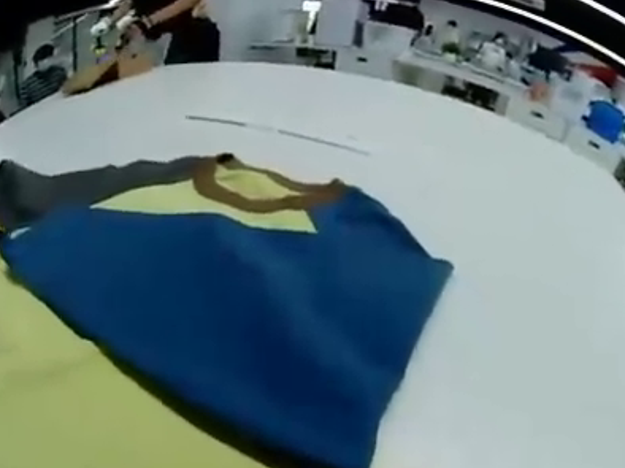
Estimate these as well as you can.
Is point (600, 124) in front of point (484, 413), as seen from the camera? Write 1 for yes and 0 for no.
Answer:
0
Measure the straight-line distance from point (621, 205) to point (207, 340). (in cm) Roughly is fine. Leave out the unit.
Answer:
66
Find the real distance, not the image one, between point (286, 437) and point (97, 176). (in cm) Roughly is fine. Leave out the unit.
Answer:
34
